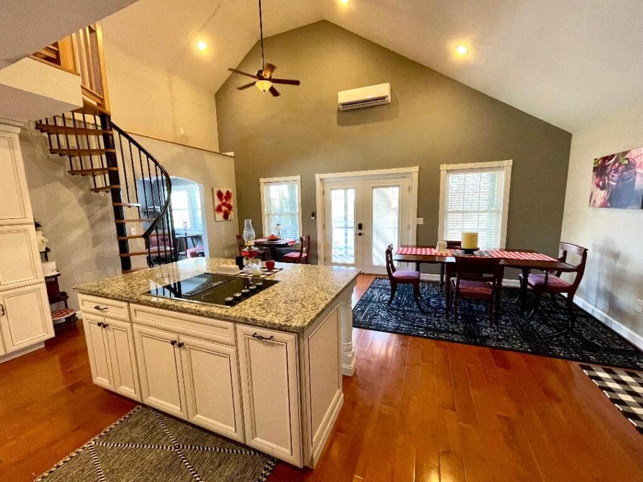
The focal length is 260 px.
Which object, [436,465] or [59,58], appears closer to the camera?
[436,465]

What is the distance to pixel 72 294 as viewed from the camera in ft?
11.0

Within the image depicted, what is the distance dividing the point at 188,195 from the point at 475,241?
704cm

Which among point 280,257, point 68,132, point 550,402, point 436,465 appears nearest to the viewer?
point 436,465

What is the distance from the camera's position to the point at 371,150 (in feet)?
16.2

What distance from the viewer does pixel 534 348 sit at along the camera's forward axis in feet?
8.30

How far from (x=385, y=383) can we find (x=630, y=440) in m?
1.43

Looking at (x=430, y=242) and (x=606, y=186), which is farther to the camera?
(x=430, y=242)

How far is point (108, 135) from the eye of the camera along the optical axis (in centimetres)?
311

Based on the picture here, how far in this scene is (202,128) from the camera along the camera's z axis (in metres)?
5.75

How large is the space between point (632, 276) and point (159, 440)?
4356 millimetres

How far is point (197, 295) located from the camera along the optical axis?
1578mm

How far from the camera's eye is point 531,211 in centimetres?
416

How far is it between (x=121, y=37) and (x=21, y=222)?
3559 mm

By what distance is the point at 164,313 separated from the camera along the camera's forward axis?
1.52 metres

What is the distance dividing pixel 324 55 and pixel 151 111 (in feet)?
11.1

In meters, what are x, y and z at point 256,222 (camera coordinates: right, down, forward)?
(-1.51, -0.43, 6.11)

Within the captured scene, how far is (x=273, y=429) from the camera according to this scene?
1.38 m

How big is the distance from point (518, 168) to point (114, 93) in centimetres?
655

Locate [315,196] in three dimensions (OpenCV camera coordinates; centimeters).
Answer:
(-12, -92, 549)

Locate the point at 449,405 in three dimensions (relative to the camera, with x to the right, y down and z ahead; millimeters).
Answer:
(905, 1168, 1868)

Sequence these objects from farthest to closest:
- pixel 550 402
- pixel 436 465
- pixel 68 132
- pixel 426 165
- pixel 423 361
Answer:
pixel 426 165, pixel 68 132, pixel 423 361, pixel 550 402, pixel 436 465

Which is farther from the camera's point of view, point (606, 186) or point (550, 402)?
point (606, 186)
